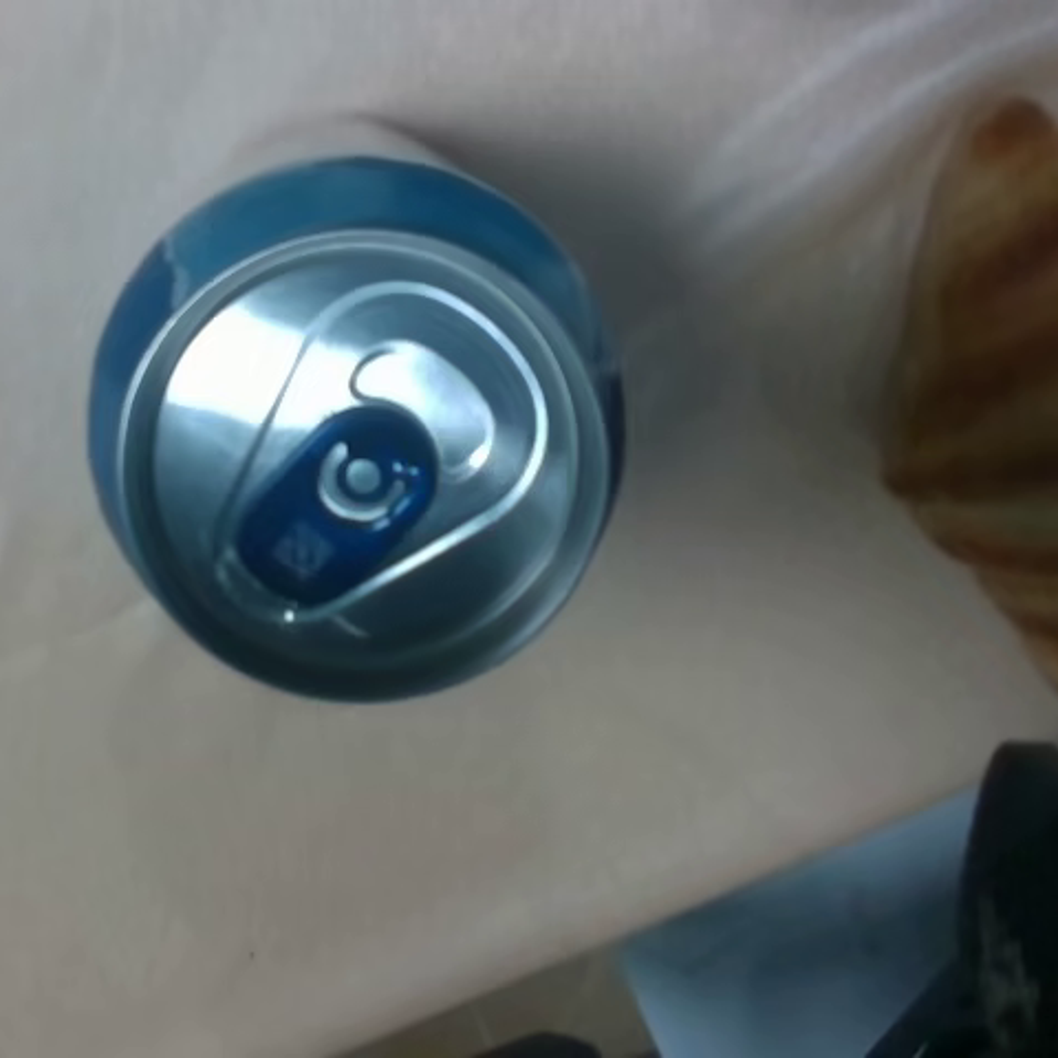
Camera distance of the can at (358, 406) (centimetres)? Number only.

15.2

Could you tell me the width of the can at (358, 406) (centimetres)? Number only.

6.4

